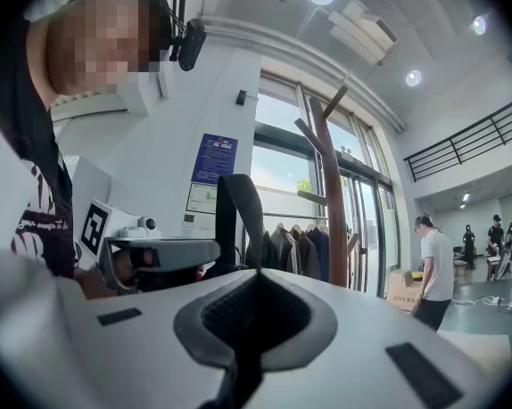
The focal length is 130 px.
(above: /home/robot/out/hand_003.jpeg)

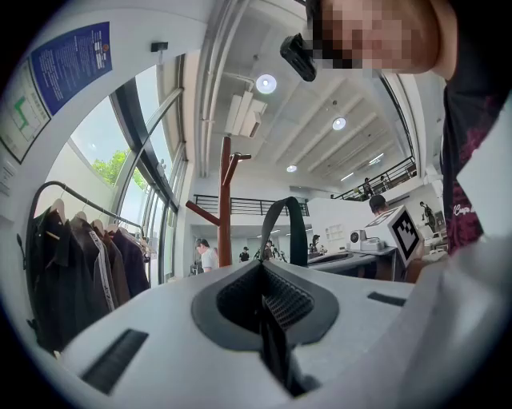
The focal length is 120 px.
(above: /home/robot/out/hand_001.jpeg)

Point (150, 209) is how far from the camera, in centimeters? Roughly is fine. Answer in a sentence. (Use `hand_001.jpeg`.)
That's 162 cm.
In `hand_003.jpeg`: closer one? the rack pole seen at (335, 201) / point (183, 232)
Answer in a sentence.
The rack pole seen at (335, 201) is closest.
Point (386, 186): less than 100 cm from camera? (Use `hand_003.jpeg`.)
No
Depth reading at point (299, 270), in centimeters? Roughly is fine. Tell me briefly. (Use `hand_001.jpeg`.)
About 8 cm.
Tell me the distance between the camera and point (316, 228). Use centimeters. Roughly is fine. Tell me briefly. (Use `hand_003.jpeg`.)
Maybe 100 cm.
